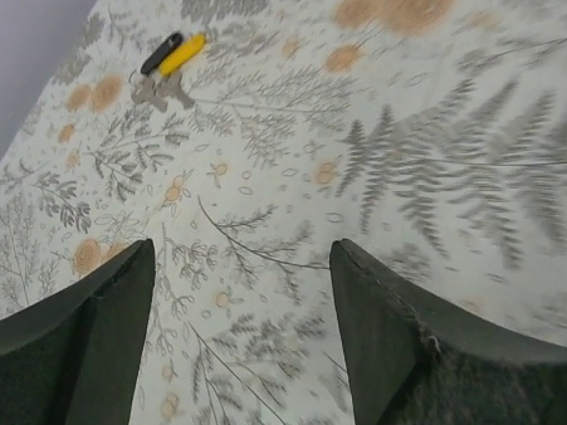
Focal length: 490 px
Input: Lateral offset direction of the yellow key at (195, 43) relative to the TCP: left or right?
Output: My answer: left.
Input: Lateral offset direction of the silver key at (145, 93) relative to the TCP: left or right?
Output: My answer: left.
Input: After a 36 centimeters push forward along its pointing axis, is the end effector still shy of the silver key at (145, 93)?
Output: No.
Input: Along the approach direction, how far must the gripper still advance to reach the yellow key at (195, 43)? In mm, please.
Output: It's 270 millimeters.
